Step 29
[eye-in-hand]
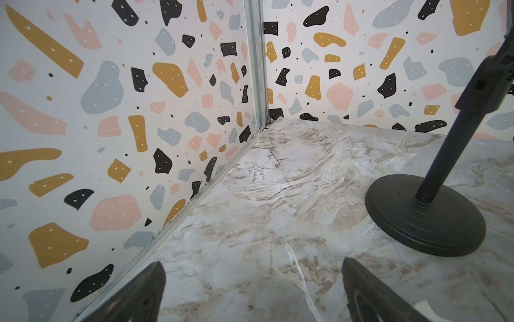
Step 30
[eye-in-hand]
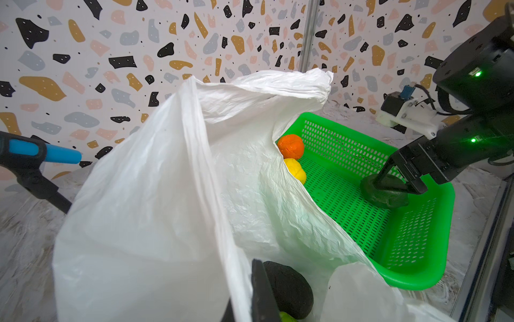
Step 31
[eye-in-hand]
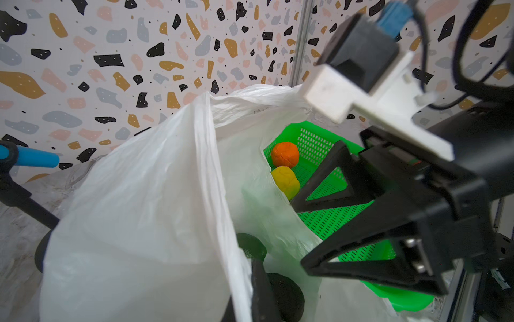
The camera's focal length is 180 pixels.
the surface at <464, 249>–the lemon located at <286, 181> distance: 28.5 cm
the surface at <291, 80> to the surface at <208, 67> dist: 42.2 cm
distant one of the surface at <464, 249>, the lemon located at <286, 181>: The lemon located at <286, 181>
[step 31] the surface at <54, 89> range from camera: 37.7 cm
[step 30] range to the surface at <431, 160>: 25.9 cm
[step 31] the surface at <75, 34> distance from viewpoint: 35.9 cm
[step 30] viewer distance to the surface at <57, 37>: 35.0 cm
